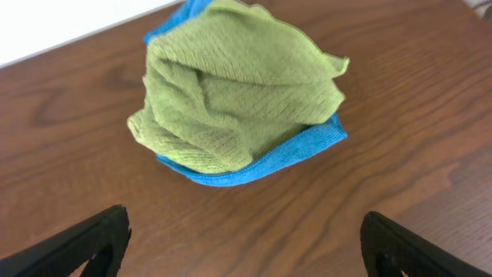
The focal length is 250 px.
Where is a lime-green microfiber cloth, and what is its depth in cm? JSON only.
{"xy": [238, 79], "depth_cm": 24.5}
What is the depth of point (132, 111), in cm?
28.3
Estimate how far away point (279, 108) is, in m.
0.249
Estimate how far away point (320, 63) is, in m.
0.244
